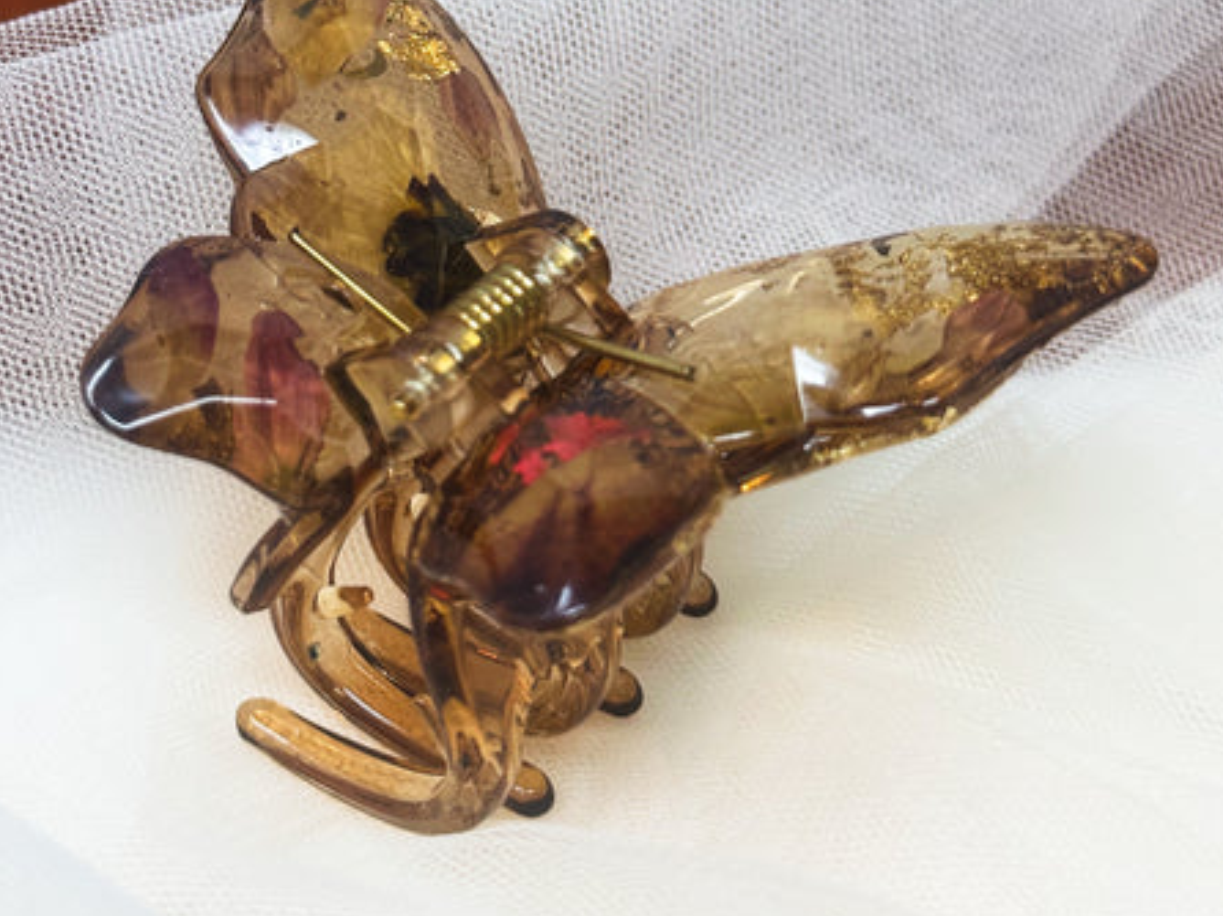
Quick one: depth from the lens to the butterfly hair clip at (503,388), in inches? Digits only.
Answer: 8.5
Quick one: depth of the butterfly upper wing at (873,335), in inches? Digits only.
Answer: 8.5
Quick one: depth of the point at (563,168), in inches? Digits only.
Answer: 10.3
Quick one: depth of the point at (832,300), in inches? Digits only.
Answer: 8.6
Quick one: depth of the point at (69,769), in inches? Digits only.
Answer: 9.0
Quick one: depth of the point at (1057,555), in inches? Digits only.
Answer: 9.5
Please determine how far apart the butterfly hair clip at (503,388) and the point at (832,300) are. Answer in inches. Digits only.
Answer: 1.0
